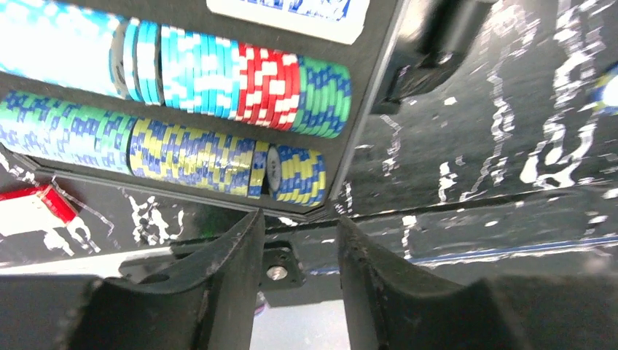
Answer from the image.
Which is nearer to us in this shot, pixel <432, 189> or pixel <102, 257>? pixel <432, 189>
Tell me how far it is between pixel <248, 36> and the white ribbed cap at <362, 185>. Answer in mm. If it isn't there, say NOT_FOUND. NOT_FOUND
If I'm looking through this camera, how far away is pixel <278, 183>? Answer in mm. 189 mm
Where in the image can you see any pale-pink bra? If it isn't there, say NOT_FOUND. NOT_FOUND
